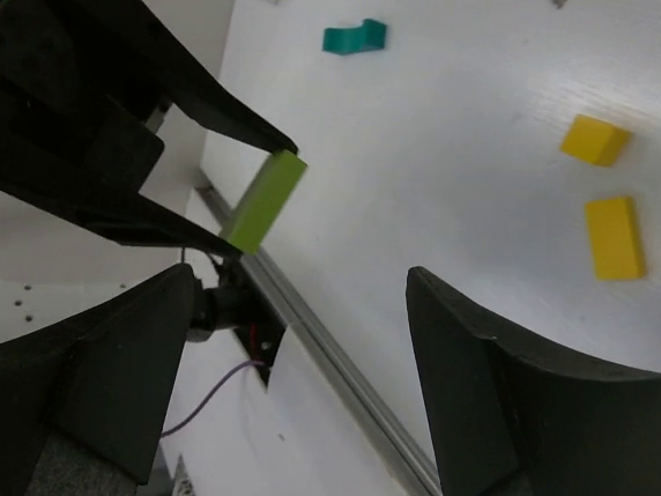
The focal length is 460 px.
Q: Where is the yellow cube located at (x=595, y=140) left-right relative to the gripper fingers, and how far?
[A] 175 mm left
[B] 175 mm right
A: [B] 175 mm right
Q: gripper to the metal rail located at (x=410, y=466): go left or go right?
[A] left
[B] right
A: [B] right
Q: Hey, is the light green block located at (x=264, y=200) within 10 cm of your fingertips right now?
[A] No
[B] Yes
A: [B] Yes
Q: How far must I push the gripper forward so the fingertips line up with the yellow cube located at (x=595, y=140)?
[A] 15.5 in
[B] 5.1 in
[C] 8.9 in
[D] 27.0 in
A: [B] 5.1 in
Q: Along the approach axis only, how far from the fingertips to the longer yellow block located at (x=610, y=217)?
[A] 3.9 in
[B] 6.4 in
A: [A] 3.9 in
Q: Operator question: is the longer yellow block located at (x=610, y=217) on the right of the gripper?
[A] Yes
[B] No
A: [A] Yes
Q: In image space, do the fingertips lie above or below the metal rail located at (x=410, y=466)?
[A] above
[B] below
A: [A] above
